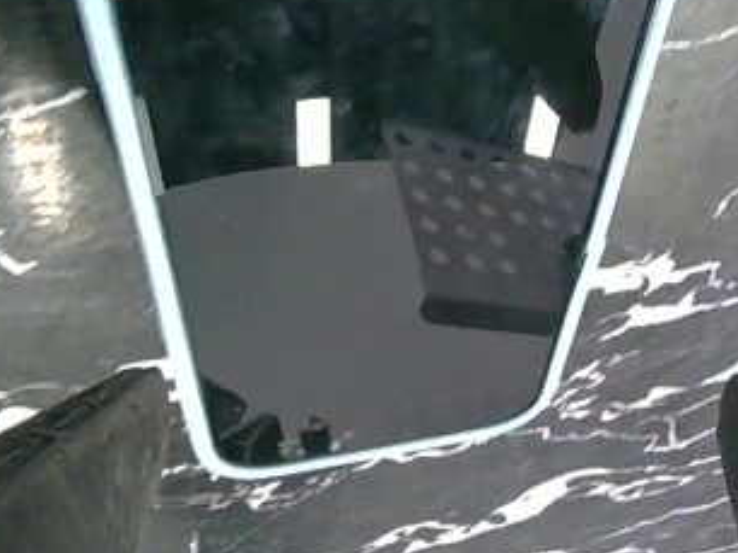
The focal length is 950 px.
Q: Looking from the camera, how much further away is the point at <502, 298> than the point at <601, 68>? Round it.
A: Roughly 4 cm farther from the camera.
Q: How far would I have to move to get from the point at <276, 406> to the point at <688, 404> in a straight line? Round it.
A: Straight line: 12 cm.
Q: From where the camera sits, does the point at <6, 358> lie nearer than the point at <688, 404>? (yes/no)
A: yes
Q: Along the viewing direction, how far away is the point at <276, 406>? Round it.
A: It's 18 cm away.
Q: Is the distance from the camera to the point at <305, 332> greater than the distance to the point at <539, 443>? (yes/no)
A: no
